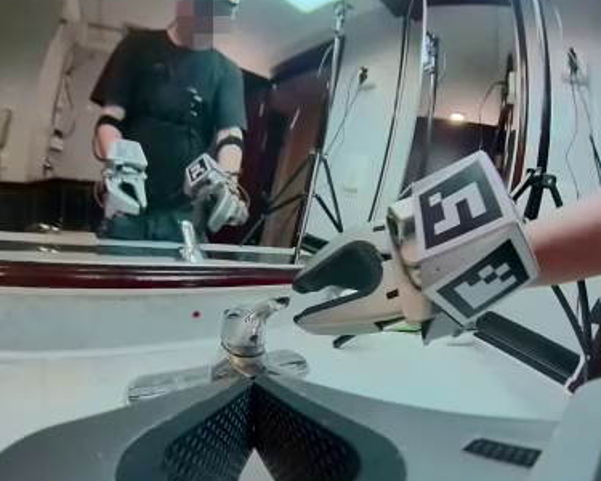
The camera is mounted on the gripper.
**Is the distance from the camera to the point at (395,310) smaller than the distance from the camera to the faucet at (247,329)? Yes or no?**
yes

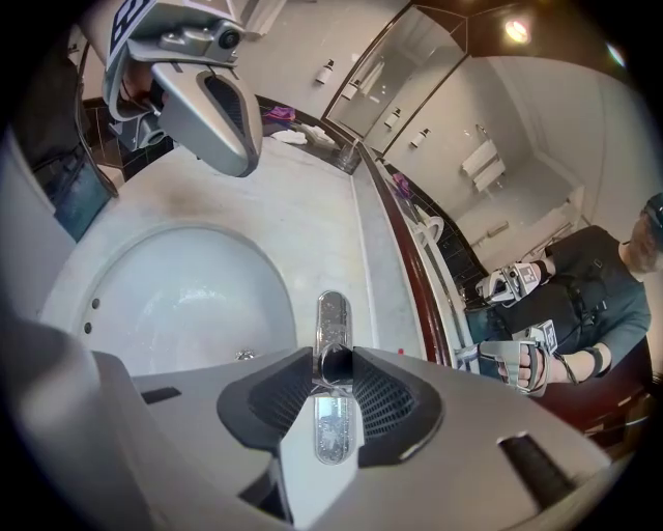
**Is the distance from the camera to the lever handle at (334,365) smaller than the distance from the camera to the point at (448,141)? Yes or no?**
yes

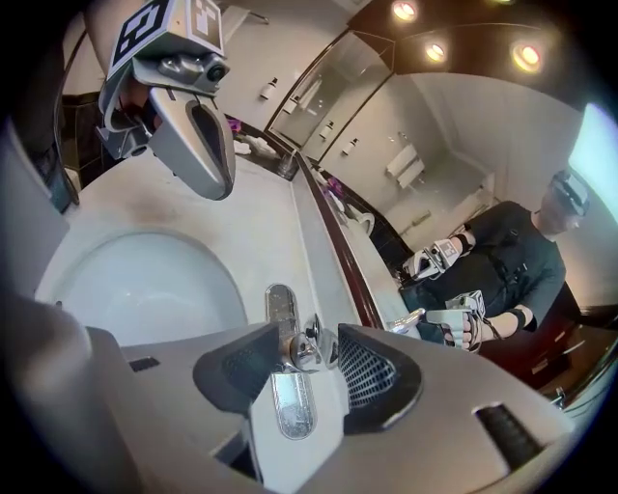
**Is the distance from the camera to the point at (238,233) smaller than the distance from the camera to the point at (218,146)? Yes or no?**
no

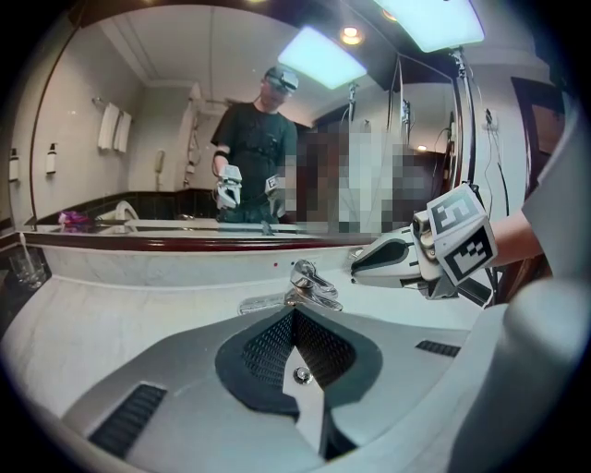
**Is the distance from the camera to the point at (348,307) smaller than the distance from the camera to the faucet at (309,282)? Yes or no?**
no

